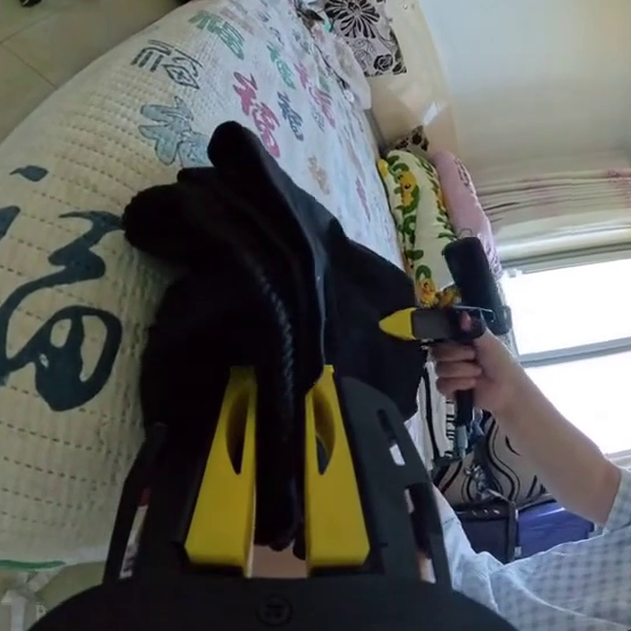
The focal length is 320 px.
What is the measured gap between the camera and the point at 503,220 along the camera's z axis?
229.4cm

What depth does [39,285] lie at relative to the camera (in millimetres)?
114

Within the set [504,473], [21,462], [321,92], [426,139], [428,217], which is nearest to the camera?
[21,462]

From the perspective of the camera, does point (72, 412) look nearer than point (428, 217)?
Yes

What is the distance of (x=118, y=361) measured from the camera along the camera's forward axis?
0.14m

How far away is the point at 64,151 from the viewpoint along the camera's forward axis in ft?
0.46

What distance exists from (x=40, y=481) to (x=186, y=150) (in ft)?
0.79

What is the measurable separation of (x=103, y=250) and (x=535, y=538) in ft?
5.50

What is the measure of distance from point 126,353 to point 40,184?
0.349ft

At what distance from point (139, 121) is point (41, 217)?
0.379 ft

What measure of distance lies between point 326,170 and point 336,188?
51 mm

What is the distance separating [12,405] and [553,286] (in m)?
2.97

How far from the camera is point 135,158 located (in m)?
0.18

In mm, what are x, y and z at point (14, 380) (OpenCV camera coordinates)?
(-129, 24, 97)

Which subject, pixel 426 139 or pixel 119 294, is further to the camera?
pixel 426 139

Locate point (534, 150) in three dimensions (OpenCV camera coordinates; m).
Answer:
(2.068, -1.596, 2.455)

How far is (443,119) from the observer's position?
7.591 ft

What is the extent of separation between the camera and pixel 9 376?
9.6 centimetres

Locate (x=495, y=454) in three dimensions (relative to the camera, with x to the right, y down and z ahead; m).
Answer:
(0.990, 0.707, 1.480)

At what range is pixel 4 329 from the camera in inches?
3.82

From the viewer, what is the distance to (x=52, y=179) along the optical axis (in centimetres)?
13.0

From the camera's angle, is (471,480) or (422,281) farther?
(422,281)

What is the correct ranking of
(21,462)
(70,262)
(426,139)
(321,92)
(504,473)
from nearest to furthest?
(21,462), (70,262), (321,92), (504,473), (426,139)
